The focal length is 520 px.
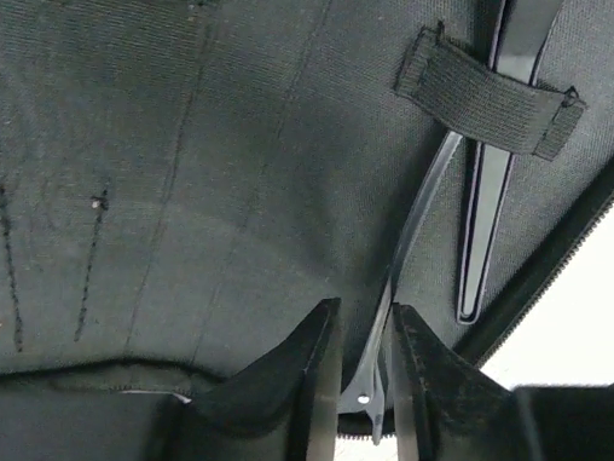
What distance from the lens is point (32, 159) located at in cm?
12.3

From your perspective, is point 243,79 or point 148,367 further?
point 148,367

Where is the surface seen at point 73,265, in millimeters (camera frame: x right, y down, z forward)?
(-61, 9, 145)

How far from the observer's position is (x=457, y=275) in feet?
0.502

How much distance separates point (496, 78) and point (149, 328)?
0.406ft

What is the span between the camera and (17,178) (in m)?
0.126

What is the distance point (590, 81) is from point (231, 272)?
0.106 m

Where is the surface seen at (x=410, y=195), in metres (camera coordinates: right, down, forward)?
(0.028, -0.009, 0.137)

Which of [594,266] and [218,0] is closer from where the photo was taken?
[218,0]

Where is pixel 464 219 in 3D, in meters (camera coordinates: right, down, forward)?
(0.044, -0.003, 0.140)

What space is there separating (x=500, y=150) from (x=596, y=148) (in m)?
0.026

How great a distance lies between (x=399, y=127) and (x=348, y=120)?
1.2 centimetres

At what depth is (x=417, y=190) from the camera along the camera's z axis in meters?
0.135

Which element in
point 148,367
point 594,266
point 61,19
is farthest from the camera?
point 148,367

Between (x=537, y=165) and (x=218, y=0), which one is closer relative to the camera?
(x=218, y=0)

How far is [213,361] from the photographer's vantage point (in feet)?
0.584

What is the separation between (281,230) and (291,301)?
28mm

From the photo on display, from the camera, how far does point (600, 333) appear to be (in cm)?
16.6

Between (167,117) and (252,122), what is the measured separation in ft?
0.059

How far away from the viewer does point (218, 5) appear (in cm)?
10.5

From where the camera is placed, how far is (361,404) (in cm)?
18.4

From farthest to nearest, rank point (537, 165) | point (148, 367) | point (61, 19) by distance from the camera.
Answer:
point (148, 367), point (537, 165), point (61, 19)

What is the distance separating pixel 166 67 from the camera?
0.111m
